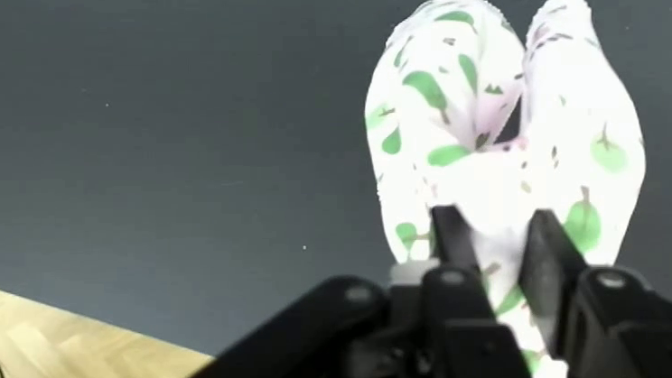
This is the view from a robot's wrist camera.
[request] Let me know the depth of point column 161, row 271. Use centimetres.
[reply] around 52.1 centimetres
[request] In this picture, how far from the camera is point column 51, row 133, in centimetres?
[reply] around 48.6 centimetres
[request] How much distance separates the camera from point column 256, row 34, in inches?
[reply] around 16.5 inches
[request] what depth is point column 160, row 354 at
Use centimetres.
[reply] around 165.5 centimetres
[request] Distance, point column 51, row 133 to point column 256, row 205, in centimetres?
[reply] around 15.5 centimetres
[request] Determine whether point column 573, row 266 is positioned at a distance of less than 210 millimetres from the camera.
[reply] yes
